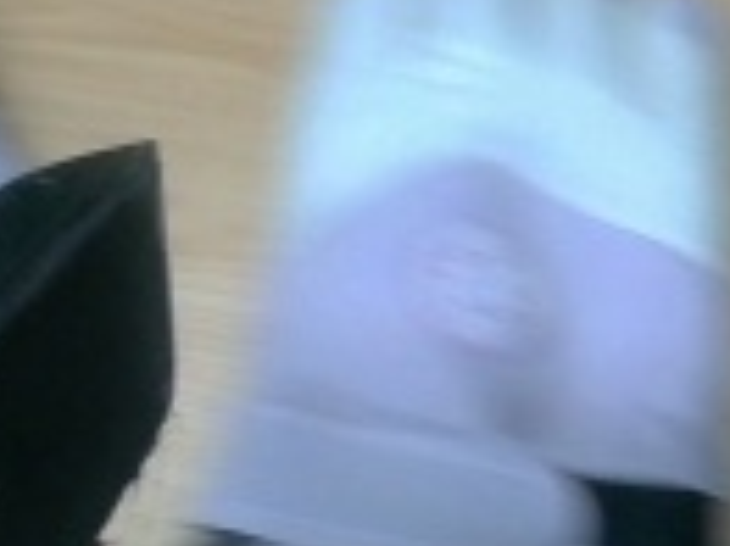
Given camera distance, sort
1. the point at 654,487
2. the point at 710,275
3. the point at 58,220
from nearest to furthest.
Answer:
the point at 58,220
the point at 654,487
the point at 710,275

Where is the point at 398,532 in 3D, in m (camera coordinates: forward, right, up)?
(0.218, 0.007, -0.045)

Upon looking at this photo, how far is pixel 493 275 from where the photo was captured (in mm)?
246

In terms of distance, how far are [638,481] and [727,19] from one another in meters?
0.164

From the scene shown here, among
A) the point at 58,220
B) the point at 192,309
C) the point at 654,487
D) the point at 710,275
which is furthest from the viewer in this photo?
the point at 192,309

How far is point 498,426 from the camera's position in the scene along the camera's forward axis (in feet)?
0.759

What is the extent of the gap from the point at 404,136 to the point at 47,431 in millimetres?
200

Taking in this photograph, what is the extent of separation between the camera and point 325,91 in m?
0.294

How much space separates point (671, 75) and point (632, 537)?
121mm

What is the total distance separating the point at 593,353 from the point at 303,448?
0.061m

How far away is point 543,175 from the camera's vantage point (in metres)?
0.265

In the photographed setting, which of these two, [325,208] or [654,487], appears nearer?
[654,487]

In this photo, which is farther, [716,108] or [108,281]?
[716,108]

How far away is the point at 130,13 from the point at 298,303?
0.501ft

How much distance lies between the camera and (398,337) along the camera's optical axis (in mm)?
241

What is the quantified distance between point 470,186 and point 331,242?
0.105 ft

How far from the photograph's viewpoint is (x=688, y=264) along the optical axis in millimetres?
251

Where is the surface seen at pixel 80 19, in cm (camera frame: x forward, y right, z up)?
(37.4, -8.5, 7.7)

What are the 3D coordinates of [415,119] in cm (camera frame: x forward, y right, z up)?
(27.4, 1.2, 3.5)

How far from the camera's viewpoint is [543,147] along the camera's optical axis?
10.58 inches

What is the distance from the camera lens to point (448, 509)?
21.9cm

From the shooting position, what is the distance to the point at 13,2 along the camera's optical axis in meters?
0.383
